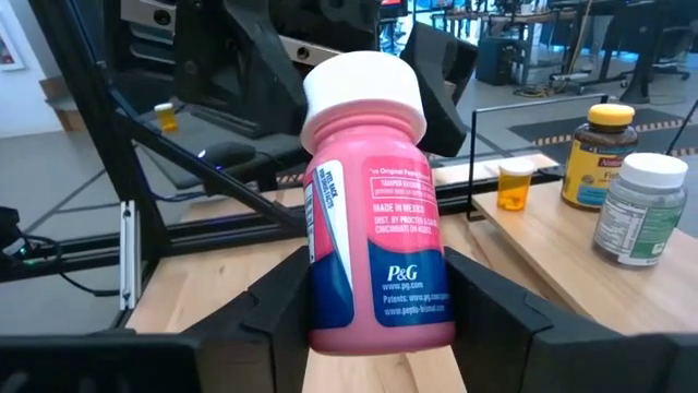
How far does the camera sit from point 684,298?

0.344 m

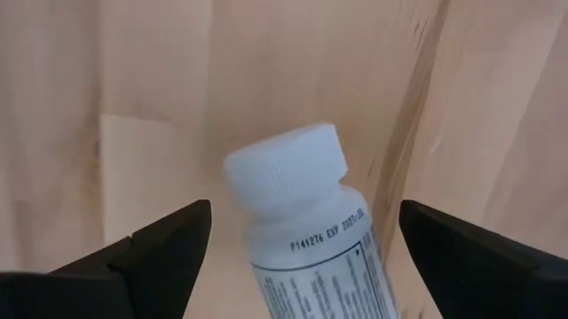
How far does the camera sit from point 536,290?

0.056 m

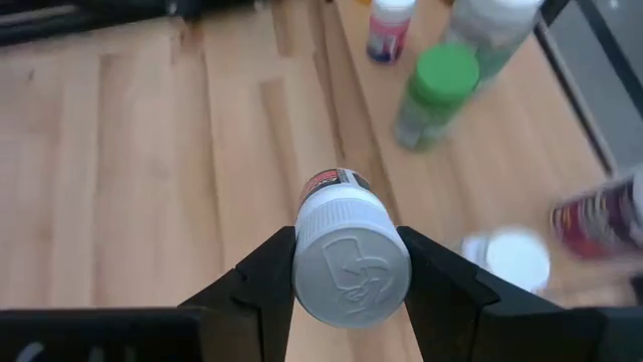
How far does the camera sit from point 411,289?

0.090 m

